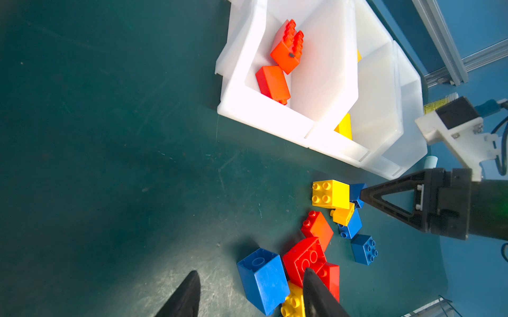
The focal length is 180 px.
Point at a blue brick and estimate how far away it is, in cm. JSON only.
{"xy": [348, 230], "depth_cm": 26.1}
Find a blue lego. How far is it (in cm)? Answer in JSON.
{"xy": [260, 269], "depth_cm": 15.6}
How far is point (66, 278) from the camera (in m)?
0.112
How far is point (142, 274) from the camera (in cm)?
13.4
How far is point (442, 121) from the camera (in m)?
0.206
